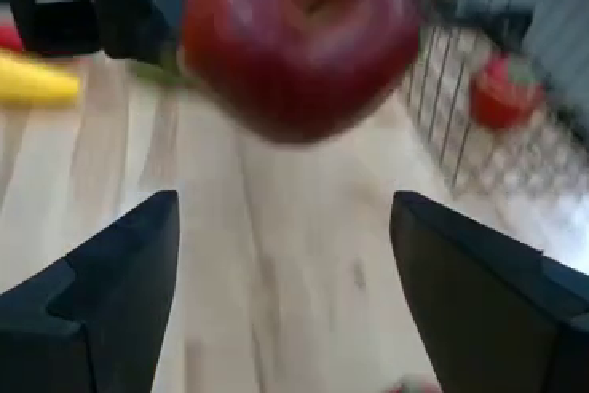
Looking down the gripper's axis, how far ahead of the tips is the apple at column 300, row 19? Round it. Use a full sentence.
The remaining forward travel before the fingers are even with the apple at column 300, row 19 is 3 centimeters.
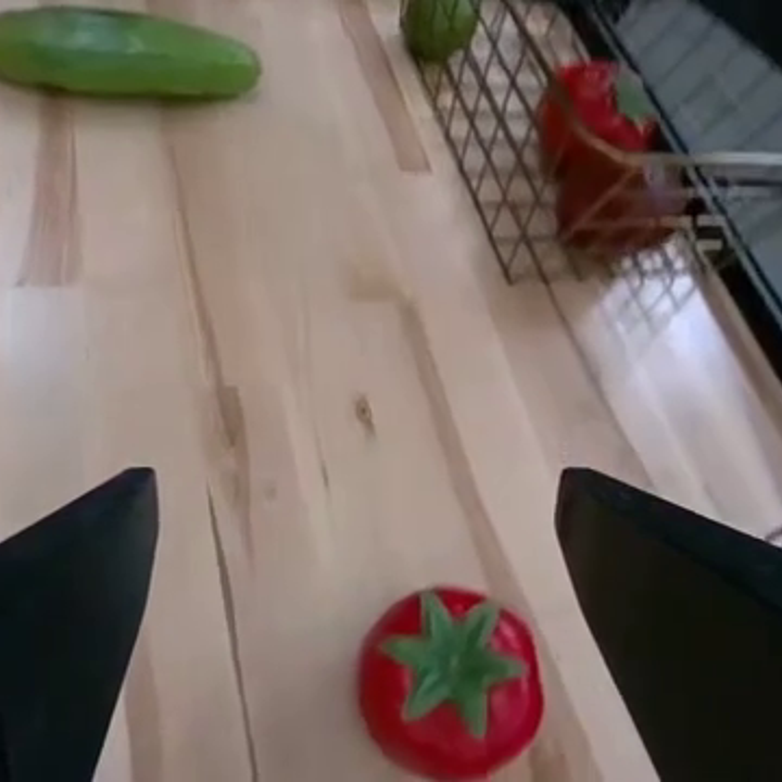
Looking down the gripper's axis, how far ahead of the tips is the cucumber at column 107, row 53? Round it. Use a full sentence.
The remaining forward travel before the fingers are even with the cucumber at column 107, row 53 is 34 centimeters.
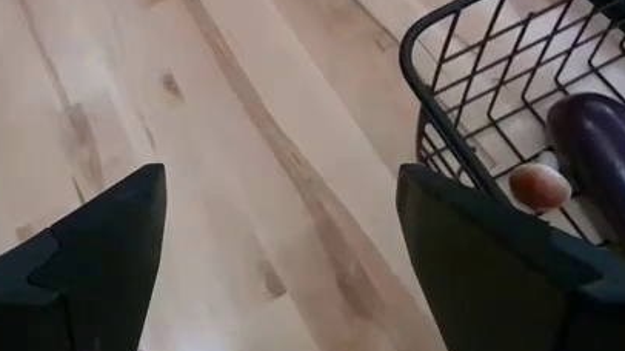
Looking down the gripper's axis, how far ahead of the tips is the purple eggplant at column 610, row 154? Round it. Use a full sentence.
The remaining forward travel before the fingers are even with the purple eggplant at column 610, row 154 is 14 centimeters.
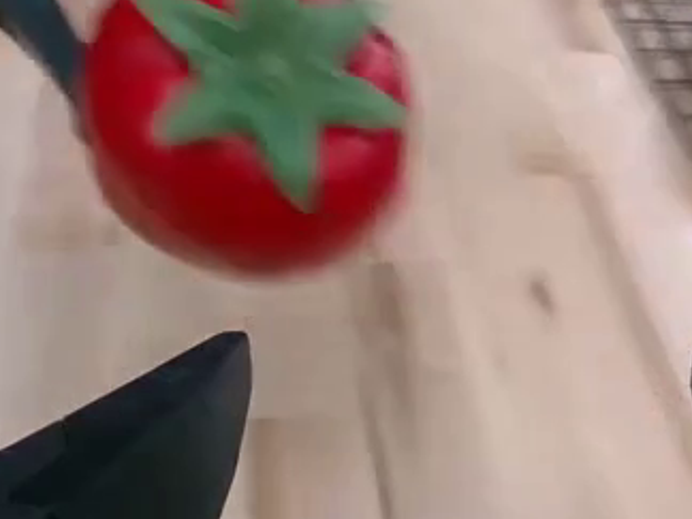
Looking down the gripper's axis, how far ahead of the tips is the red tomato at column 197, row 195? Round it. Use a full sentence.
The remaining forward travel before the fingers are even with the red tomato at column 197, row 195 is 3 centimeters.
